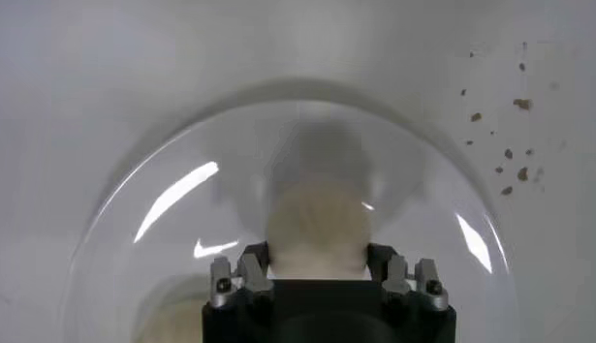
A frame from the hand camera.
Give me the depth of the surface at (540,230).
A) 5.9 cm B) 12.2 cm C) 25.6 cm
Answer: C)
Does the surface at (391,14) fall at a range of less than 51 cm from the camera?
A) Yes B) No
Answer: A)
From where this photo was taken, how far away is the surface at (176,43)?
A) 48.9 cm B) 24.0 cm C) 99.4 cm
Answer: B)
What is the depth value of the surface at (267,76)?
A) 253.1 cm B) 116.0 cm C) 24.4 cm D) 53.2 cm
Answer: C)
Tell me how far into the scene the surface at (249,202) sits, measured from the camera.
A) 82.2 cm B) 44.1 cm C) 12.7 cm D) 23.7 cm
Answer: D)
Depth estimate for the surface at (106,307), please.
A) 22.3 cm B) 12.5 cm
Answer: A)
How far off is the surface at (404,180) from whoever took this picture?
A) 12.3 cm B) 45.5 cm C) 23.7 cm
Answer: C)
